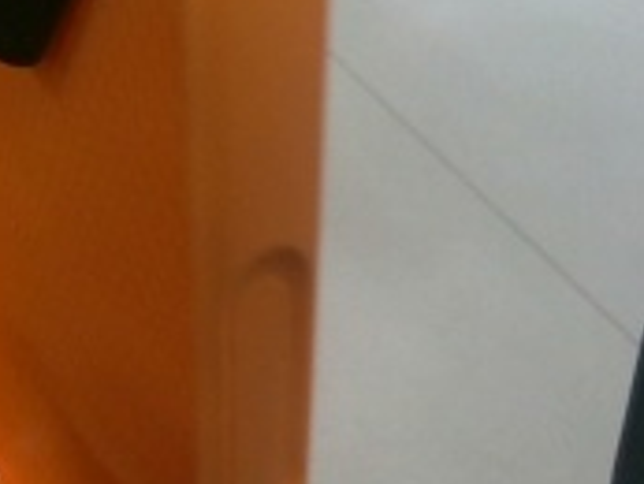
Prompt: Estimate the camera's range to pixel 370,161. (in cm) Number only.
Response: 25.1

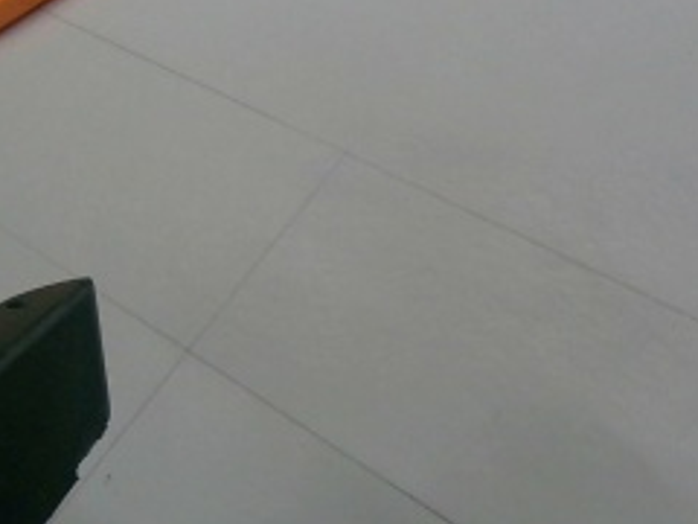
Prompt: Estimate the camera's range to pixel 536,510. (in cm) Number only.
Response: 17.3

